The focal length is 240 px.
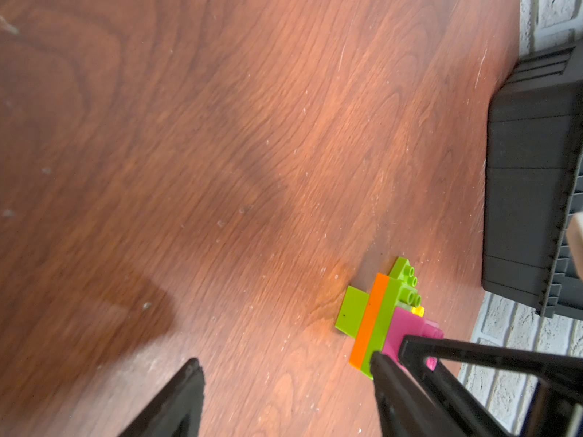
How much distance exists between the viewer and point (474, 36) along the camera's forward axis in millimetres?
280

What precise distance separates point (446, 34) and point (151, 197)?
0.290 metres

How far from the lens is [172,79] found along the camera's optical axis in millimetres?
94

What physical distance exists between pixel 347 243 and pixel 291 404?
11.2cm

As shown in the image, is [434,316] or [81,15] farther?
[434,316]

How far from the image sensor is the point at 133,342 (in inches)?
3.80

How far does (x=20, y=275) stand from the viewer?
0.242 ft

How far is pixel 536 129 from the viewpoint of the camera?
1.067ft

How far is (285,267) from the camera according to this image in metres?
0.144

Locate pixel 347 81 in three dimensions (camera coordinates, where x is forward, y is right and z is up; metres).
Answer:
(0.156, 0.035, 0.080)

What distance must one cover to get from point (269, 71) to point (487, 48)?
0.350m

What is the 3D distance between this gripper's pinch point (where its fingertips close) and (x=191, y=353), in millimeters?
51

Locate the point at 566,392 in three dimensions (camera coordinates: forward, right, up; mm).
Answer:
(113, 129, -76)

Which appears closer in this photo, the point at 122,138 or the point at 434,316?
the point at 122,138

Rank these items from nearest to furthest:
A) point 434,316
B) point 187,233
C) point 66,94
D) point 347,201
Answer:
point 66,94
point 187,233
point 347,201
point 434,316

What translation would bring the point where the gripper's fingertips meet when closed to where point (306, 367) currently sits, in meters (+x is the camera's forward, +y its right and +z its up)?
(0.078, 0.011, -0.046)

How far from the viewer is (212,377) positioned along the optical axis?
0.401ft

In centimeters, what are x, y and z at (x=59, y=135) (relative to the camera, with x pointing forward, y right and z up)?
(7.6, -7.1, 2.4)

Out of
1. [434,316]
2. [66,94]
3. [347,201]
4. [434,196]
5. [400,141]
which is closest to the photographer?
[66,94]

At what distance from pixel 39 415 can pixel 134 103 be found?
0.344ft

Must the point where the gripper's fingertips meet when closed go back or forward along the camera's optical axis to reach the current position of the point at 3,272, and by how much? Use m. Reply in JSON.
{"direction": "back", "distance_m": 0.022}

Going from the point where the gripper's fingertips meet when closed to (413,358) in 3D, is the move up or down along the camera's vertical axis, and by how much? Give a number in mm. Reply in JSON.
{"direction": "down", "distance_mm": 32}

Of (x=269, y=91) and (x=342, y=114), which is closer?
(x=269, y=91)

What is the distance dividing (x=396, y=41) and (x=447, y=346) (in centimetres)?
20.0

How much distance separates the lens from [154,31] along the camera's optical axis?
8.8 centimetres

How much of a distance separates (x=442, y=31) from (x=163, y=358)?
12.48 inches

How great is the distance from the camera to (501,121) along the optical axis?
0.350 meters
